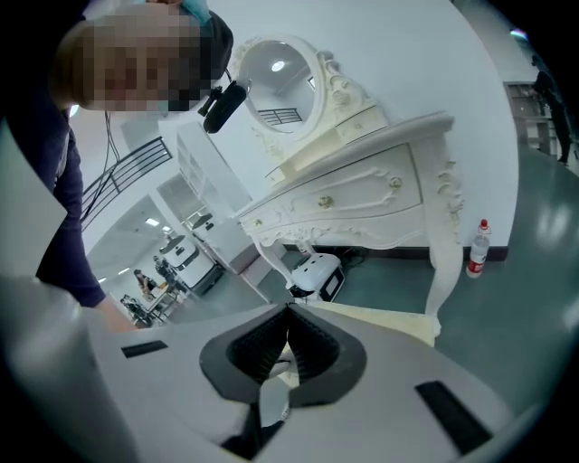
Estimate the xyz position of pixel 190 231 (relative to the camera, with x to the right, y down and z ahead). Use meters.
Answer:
(-2.180, -0.059, 2.628)

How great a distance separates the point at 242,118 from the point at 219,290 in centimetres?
217.7

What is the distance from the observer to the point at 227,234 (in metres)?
1.291

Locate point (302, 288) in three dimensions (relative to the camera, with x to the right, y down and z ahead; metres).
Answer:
(0.081, 0.334, 0.804)

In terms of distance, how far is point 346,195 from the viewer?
0.280 m

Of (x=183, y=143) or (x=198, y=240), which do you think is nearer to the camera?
(x=183, y=143)

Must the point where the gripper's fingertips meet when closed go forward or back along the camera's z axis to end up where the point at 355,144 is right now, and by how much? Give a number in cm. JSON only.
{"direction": "forward", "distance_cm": 8.4}

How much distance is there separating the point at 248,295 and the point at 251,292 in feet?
0.141

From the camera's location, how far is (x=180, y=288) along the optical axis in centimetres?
256.8

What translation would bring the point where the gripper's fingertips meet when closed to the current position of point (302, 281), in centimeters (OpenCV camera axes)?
(8.7, 23.4, 69.8)

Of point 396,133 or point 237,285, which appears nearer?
point 396,133

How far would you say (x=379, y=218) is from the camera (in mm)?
260

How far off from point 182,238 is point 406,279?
2.845 meters

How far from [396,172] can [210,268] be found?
2676 mm

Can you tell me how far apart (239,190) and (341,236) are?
131.7 cm

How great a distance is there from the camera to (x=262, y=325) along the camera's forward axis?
0.242 ft

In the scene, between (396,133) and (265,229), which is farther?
(265,229)

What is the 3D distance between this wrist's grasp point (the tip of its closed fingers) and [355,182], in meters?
0.249

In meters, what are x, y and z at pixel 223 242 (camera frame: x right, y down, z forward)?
(-0.647, 0.081, 1.272)

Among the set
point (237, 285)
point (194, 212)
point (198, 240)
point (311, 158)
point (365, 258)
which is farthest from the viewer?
point (194, 212)

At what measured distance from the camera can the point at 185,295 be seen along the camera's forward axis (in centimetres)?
251.5

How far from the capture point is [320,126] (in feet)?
1.742

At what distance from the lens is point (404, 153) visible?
0.169 m

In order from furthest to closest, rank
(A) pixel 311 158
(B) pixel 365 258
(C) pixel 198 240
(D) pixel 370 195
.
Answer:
1. (C) pixel 198 240
2. (B) pixel 365 258
3. (A) pixel 311 158
4. (D) pixel 370 195

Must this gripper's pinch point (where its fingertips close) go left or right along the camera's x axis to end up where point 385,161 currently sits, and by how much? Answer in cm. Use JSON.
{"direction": "right", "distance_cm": 17.2}

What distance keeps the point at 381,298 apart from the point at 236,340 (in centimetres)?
84.4

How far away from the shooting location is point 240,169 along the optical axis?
1218 millimetres
